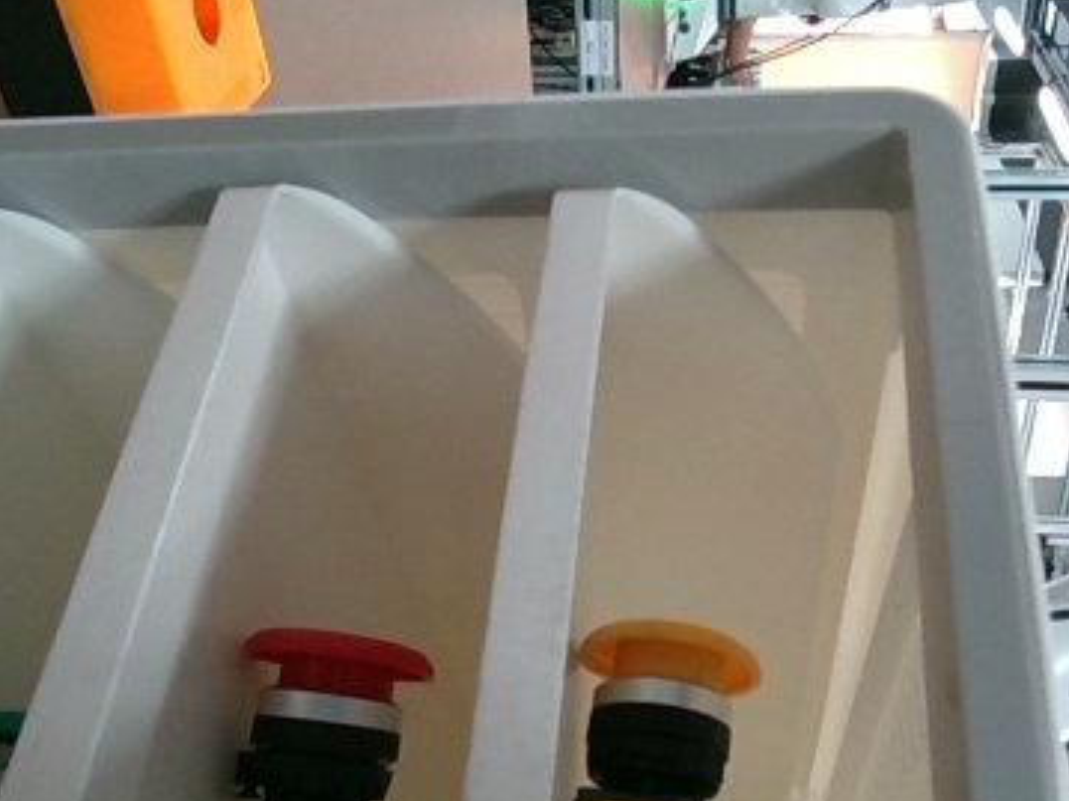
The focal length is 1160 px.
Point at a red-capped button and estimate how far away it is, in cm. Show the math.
Location: (314, 659)
Endpoints: (244, 649), (429, 677)
Size in the image = √((429 - 244)² + (677 - 649)²) = 187 px
Actual size ≈ 3.7 cm
Distance from the camera = focal length · actual size / size in the image = 1160 · 3.7 / 187 = 23.0 cm
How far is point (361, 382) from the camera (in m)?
0.263
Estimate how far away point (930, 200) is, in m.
0.201
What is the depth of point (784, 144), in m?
0.215
